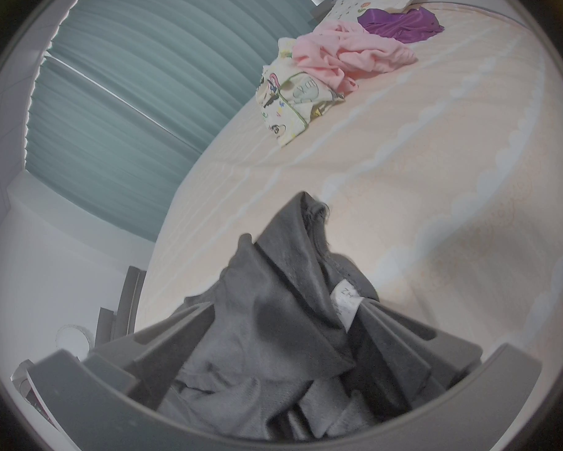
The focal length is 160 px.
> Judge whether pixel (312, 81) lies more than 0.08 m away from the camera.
yes
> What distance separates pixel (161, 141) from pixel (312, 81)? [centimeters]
roughly 168.6 cm
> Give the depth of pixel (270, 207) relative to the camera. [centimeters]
Its depth is about 18.0 cm.
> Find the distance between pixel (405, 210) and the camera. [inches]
Approximately 3.4 in.
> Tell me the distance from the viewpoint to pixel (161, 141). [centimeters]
Depth: 119.1 cm.
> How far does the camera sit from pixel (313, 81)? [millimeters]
I'd estimate 171 mm.
